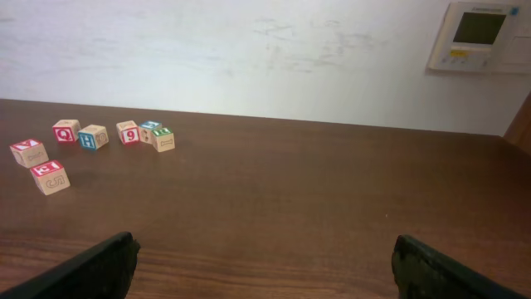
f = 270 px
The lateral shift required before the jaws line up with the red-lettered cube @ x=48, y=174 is 28.1cm left.
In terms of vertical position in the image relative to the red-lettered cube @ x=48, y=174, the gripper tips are further down.
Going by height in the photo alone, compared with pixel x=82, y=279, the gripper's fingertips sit higher.
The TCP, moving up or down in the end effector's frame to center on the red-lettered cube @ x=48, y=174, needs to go 10.3cm down.
